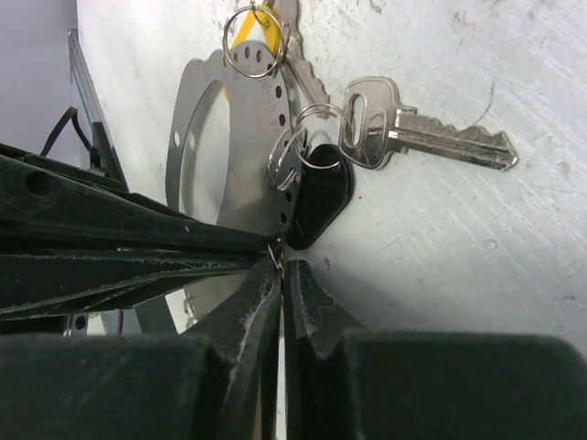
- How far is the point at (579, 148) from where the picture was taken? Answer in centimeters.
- 7.1 cm
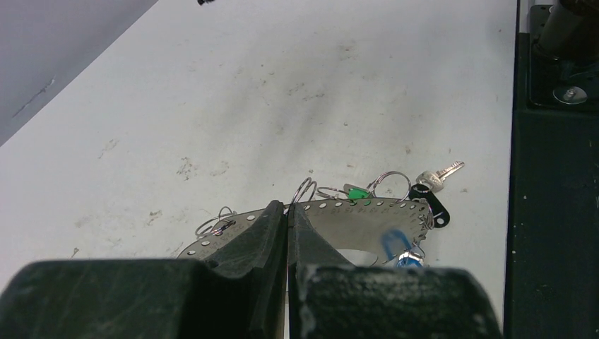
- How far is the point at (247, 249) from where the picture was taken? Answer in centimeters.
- 8.6 cm
